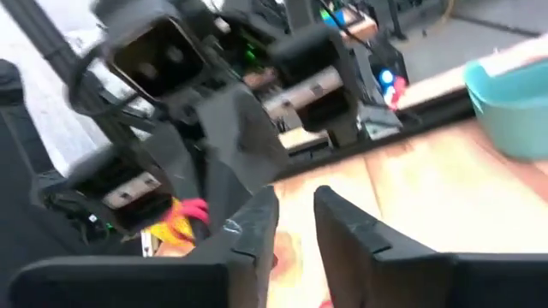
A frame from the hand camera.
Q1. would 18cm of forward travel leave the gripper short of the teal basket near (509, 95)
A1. yes

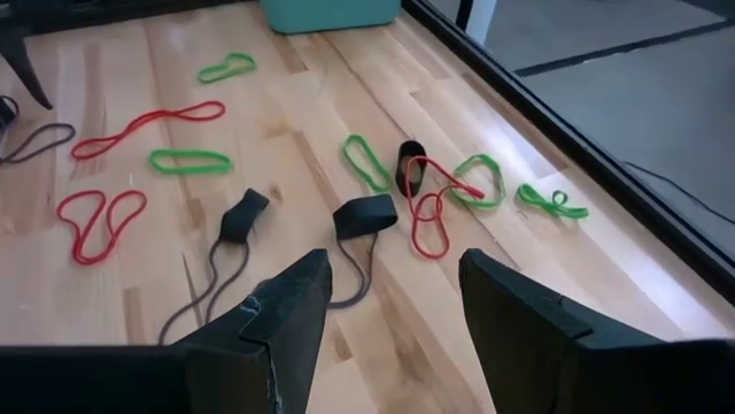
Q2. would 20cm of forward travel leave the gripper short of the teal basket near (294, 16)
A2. yes

